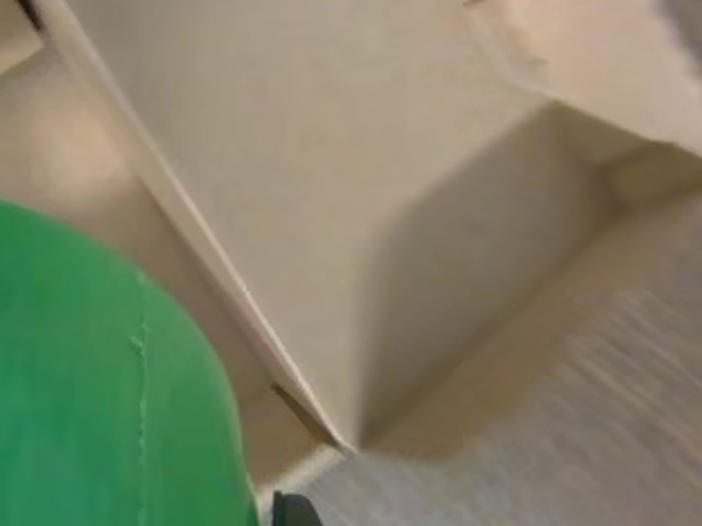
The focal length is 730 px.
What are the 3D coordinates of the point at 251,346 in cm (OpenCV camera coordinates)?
(-3.9, 3.2, 27.9)

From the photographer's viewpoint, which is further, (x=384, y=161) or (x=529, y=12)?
(x=529, y=12)

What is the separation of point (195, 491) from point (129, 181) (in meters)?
0.218

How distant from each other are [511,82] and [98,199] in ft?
0.495

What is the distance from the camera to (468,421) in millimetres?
205

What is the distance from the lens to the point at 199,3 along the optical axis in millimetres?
187

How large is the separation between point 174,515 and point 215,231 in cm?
12.0

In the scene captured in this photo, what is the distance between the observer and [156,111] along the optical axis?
177 millimetres

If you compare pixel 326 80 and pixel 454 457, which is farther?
pixel 454 457

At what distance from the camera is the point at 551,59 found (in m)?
0.245

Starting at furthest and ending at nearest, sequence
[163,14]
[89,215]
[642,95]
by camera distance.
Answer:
[89,215]
[642,95]
[163,14]

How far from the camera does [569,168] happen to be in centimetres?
24.5

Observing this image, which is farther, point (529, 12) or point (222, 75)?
point (529, 12)

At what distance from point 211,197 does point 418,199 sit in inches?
2.44

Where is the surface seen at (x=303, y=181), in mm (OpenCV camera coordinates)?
(-13, -21, 194)

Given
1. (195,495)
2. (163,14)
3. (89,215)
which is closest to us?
(195,495)

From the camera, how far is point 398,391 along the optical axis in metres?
0.198

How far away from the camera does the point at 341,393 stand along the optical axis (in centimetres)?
18.9

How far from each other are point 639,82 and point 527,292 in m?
0.073

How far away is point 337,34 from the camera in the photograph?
20.8cm

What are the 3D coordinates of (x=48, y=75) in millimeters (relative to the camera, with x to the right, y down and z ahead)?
(-114, -71, 262)

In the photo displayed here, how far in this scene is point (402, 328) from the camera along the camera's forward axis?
0.662ft

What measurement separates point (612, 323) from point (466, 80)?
0.135m
